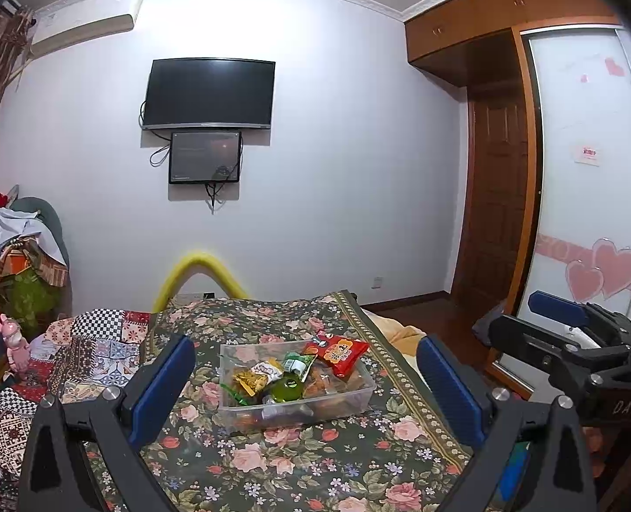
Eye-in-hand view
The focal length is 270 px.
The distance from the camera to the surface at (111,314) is 78.2 cm.
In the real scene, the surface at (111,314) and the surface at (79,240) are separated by 79.1 cm, point to point.
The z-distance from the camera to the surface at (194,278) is 149.3 cm.
